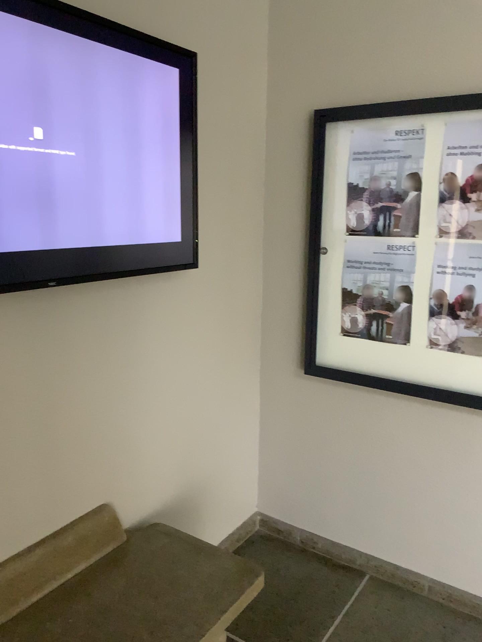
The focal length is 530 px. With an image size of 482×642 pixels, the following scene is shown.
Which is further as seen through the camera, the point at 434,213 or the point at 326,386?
the point at 326,386

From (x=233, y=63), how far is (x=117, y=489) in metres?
1.71

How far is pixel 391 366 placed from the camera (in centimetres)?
222

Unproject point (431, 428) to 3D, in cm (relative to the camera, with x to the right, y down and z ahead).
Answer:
(78, 47, 217)

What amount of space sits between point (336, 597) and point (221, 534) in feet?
1.91

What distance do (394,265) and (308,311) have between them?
0.44m

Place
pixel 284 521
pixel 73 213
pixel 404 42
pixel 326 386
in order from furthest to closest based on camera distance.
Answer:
pixel 284 521, pixel 326 386, pixel 404 42, pixel 73 213

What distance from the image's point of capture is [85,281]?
5.35 feet

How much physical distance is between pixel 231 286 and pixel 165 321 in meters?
0.44

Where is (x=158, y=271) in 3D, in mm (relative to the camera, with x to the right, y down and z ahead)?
(-284, -150, 1851)

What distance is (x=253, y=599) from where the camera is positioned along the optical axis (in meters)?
2.19

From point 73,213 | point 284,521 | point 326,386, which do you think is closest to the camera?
point 73,213

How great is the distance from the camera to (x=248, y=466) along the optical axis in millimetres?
2648

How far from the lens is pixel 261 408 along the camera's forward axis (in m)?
2.59

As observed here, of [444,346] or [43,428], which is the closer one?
[43,428]

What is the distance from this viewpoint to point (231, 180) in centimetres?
223

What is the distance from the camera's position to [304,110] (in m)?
2.26

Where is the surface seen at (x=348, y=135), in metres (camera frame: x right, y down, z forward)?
(0.44, -0.72, 2.16)

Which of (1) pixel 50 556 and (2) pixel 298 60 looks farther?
(2) pixel 298 60

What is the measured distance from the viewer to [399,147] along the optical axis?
205 centimetres

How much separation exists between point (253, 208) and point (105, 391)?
1.08 m

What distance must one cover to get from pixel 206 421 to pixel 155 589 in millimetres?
780

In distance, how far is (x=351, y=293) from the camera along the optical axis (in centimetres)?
227
